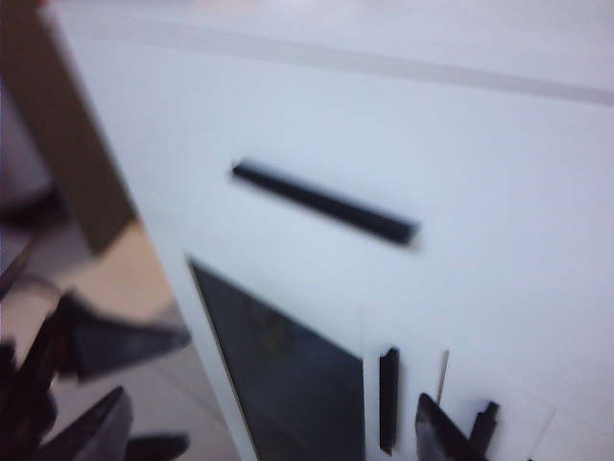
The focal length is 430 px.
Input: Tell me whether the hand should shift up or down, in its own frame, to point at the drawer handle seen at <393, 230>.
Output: Down
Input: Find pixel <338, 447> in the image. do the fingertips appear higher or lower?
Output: Higher
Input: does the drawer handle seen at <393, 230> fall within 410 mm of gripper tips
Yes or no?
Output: Yes
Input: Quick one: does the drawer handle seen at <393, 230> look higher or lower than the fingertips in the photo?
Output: Higher
